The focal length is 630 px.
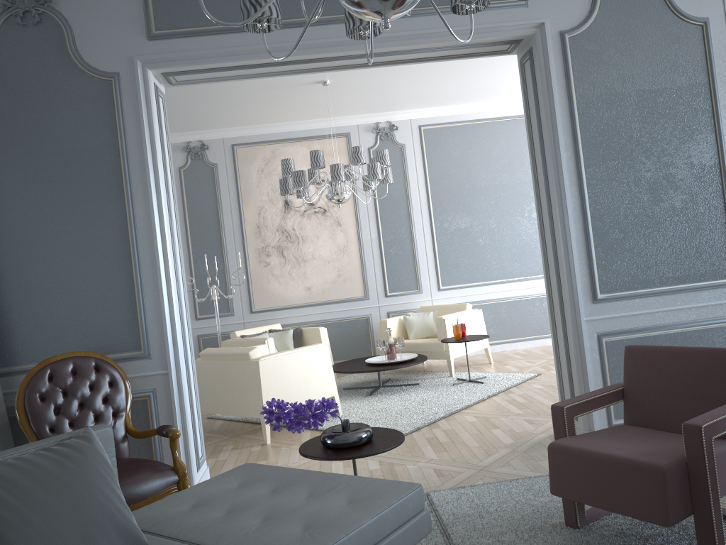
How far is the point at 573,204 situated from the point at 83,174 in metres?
2.51

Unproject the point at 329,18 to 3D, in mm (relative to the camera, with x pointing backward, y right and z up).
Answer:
(-3223, -173, 1243)

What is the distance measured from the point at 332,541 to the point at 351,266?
17.4 feet

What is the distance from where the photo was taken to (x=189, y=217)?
22.2ft

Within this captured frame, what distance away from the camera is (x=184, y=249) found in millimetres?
6749

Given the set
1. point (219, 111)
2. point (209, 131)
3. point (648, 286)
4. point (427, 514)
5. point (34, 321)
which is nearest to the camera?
point (427, 514)

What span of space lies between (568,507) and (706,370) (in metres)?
0.70

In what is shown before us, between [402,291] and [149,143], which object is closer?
[149,143]

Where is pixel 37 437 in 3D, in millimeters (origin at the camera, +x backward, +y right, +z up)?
(-2716, -1408, -760)

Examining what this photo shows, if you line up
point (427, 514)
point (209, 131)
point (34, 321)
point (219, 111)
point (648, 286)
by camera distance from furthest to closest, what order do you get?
point (209, 131)
point (219, 111)
point (648, 286)
point (34, 321)
point (427, 514)

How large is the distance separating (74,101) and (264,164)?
371 centimetres

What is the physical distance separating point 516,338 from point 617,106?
4009 millimetres

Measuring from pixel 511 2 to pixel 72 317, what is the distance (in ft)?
9.05

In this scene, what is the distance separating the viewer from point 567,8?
332 centimetres

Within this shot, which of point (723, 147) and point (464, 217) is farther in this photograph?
point (464, 217)

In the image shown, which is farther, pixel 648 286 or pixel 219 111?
pixel 219 111

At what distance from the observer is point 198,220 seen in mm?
6765

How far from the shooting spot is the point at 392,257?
6890 millimetres

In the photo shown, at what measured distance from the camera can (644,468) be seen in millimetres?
1931

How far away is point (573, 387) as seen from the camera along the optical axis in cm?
336

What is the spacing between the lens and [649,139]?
10.9 ft

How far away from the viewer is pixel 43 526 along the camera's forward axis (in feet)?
4.96

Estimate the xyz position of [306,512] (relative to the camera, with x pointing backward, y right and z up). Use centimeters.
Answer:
(-183, -16, -73)
